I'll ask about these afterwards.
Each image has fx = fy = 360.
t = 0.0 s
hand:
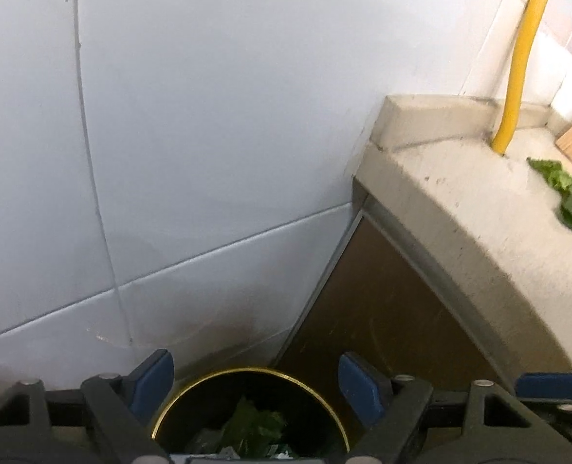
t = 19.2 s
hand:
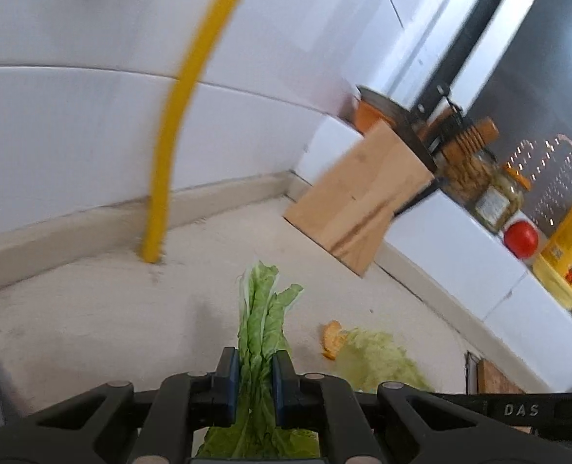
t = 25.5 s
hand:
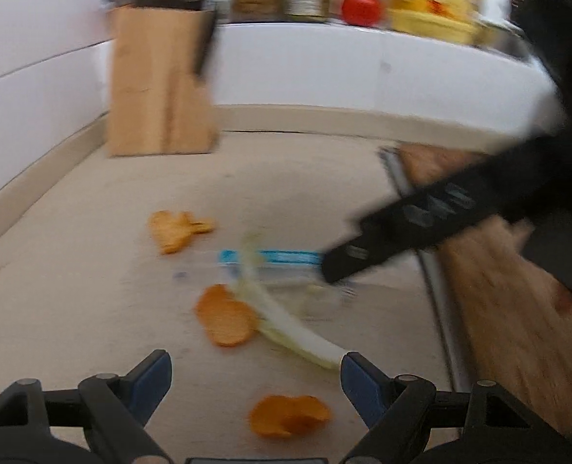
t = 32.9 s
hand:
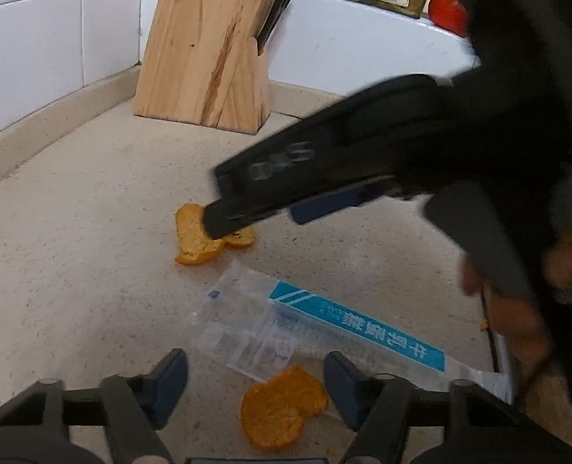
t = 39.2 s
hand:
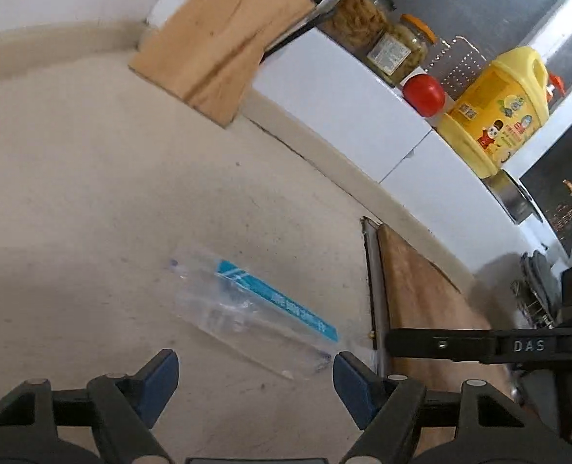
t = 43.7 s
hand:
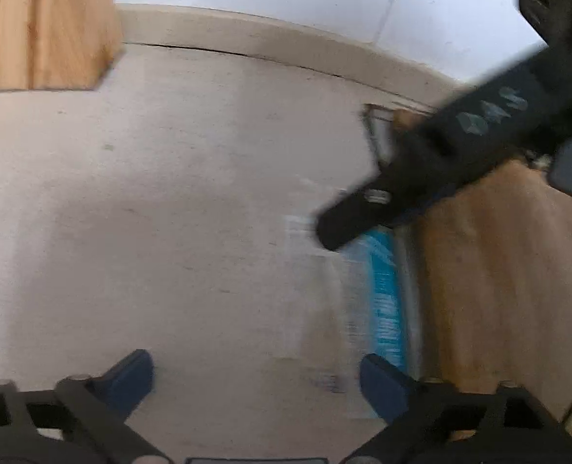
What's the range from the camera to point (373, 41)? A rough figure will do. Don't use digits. thirty centimetres
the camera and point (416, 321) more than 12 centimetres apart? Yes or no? yes
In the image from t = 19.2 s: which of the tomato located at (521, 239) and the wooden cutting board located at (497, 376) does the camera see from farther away the tomato
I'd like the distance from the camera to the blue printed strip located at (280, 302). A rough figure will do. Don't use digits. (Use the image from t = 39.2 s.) twenty-five centimetres
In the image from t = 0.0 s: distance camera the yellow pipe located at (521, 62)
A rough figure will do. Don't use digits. twenty-nine centimetres
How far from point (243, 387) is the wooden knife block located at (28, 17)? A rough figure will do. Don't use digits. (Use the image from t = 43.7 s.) twenty-eight centimetres
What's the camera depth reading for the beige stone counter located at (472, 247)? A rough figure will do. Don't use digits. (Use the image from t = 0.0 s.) twenty-two centimetres
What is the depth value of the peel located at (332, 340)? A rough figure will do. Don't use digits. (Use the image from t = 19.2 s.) thirty-five centimetres
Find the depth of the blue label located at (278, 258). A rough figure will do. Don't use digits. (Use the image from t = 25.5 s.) twenty-seven centimetres
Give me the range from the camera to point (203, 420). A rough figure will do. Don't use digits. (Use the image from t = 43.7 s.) sixteen centimetres
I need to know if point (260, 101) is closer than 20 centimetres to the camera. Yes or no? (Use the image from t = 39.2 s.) no
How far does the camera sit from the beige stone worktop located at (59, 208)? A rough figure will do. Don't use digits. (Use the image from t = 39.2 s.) nineteen centimetres
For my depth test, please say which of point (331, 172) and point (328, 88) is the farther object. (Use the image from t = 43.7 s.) point (328, 88)
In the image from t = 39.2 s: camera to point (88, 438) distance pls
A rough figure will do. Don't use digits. twelve centimetres
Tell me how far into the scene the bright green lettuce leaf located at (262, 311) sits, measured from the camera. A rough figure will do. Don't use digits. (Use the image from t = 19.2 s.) sixteen centimetres
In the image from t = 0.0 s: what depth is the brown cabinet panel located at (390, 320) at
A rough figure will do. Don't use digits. thirty-four centimetres
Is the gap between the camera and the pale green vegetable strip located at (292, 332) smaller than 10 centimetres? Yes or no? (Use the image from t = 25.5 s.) no
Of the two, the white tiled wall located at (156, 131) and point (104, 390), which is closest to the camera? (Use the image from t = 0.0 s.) point (104, 390)
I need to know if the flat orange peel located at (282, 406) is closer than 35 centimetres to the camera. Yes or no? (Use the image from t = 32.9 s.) yes
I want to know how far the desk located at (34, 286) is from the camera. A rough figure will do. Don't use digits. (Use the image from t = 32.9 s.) eighteen centimetres
